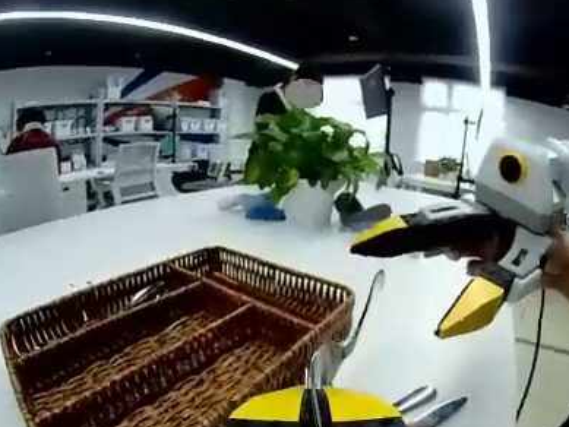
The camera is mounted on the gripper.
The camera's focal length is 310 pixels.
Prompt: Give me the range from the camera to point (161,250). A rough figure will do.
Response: 58 cm

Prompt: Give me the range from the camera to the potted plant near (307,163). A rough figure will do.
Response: 73 cm

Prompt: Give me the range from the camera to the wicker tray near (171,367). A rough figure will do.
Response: 23 cm

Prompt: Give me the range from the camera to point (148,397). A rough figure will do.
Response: 21 cm

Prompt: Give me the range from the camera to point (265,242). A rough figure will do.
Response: 67 cm

